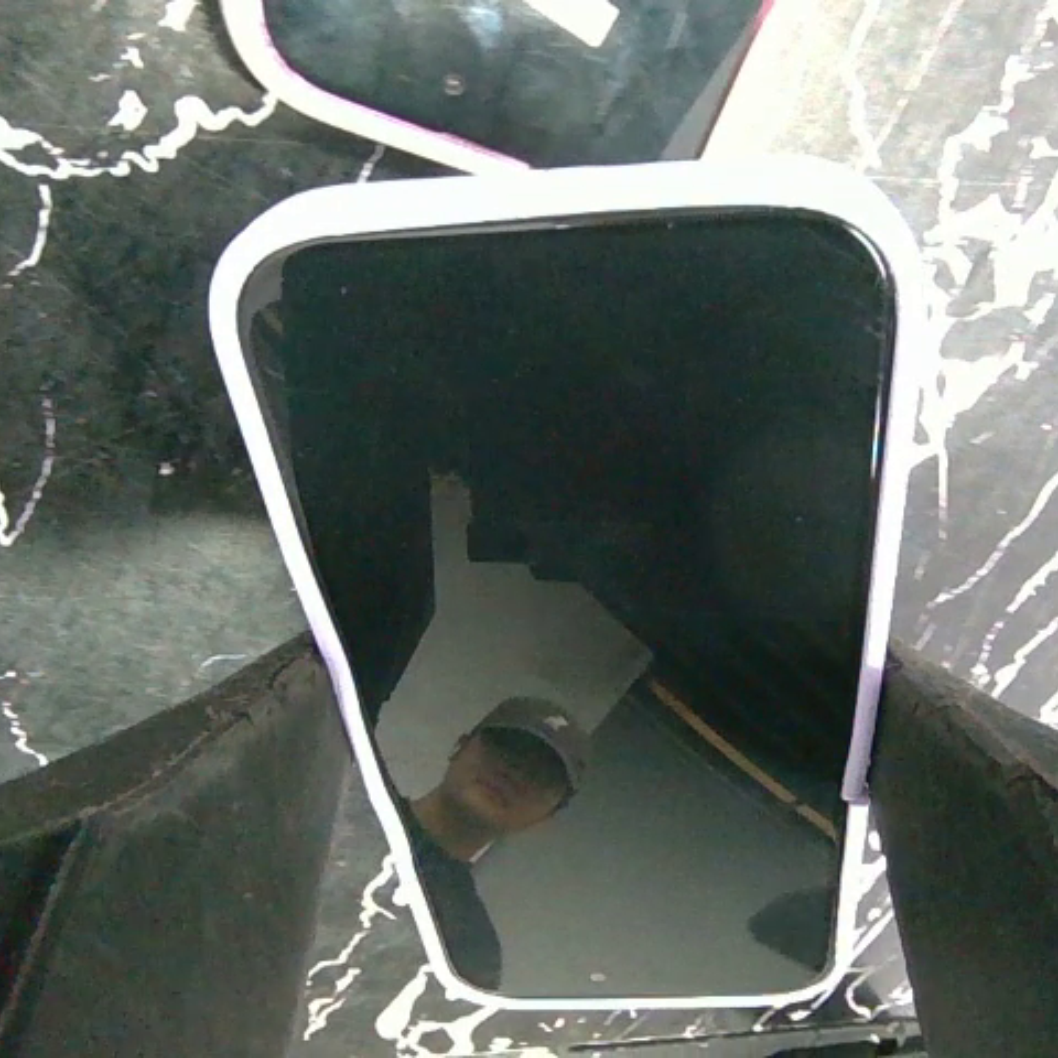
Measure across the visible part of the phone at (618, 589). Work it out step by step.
True size: about 7.7 cm
Edge pixels: (302, 608), (894, 573)
Size in pixels = sqrt((894 - 302)^2 + (608 - 573)^2) = 593 px
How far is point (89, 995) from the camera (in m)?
0.074
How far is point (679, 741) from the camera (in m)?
0.135
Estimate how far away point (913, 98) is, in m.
0.175
